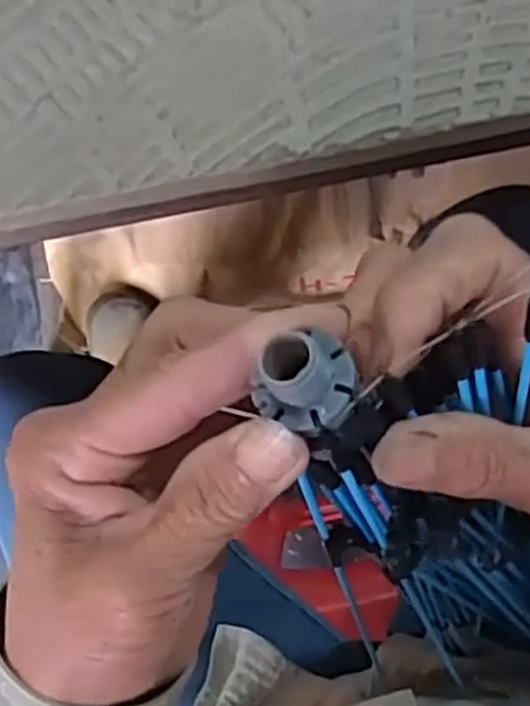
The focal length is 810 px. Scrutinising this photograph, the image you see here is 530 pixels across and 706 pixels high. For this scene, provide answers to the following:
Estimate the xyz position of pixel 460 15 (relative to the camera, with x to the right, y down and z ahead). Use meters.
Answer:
(0.064, -0.106, 0.281)

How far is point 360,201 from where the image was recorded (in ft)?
2.75

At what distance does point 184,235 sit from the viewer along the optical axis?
2.802ft

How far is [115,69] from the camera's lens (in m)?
0.29

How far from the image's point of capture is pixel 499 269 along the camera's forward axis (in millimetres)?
194

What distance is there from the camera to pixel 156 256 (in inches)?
34.18

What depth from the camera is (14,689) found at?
0.21m

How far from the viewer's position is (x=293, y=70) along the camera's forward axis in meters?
0.29

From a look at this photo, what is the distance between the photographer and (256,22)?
291 mm

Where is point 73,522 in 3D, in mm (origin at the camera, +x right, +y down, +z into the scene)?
(-47, 43, 201)

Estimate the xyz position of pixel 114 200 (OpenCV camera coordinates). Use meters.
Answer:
(-0.051, -0.050, 0.294)

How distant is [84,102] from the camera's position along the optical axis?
29.6 centimetres
